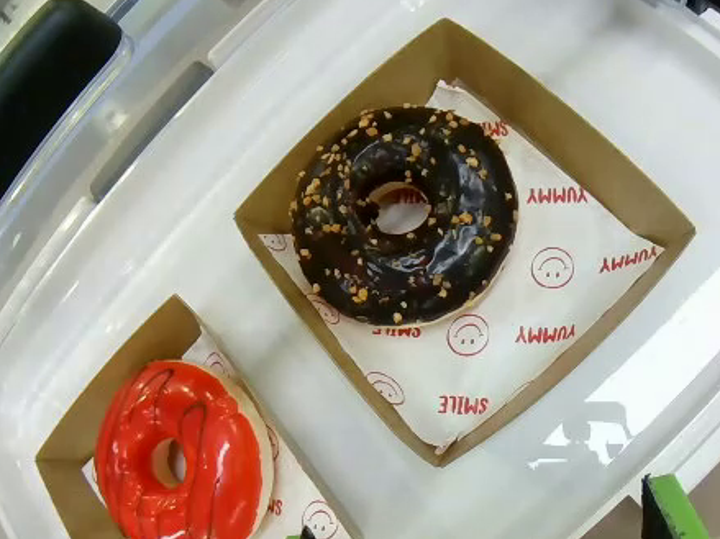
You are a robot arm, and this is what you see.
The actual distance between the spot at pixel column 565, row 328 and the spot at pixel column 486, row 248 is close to 4.6 cm.
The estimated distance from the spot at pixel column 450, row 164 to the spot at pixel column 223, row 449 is 14.4 cm.
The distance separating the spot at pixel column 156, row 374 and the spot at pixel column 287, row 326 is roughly 6.2 cm.
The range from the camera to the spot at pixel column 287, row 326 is 26.0 cm.
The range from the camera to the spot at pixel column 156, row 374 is 24.7 cm.
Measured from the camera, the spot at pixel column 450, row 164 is 22.0 cm away.
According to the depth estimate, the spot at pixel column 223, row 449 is 23.1 cm from the camera.
